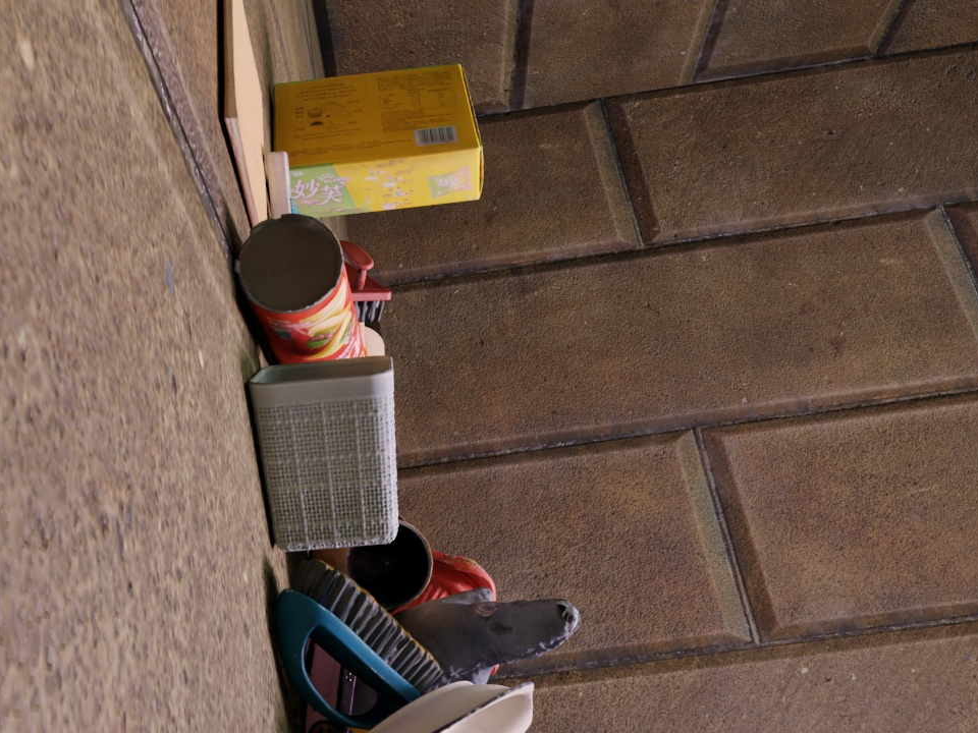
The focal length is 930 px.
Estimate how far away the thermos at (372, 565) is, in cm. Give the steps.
Edge pixels: (317, 551), (399, 609)
Physical size across the line of sight: about 7.6 cm
Size in the image = sqrt((399 - 317)^2 + (609 - 551)^2) = 100 px
Distance from the camera = focal length * physical size / size in the image = 930 * 7.6 / 100 = 70.7 cm
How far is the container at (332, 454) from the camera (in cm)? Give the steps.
Edge pixels: (320, 361), (320, 550)
Physical size across the line of sight: about 12.4 cm
Size in the image = 550 - 361 = 189 px
Distance from the camera = focal length * physical size / size in the image = 930 * 12.4 / 189 = 61.0 cm
